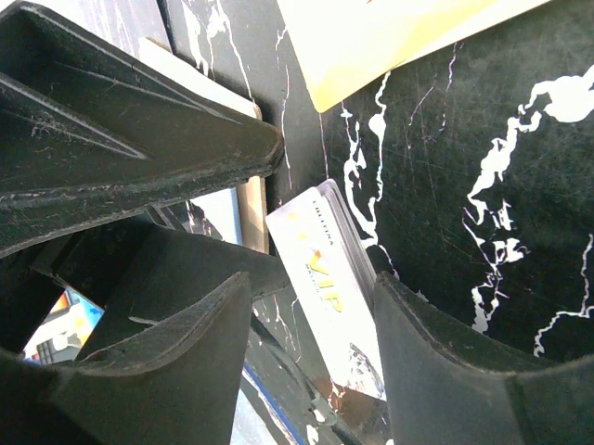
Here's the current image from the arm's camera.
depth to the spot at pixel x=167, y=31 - 24.7cm.
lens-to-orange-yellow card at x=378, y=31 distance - 9.8cm.
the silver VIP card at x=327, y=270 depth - 16.3cm.
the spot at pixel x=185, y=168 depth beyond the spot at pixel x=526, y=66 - 2.3cm.
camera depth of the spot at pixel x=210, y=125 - 11.4cm.
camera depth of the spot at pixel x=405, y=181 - 12.4cm.
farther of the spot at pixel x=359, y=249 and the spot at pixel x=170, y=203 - The spot at pixel x=359, y=249.
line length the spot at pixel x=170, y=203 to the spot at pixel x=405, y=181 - 6.9cm.
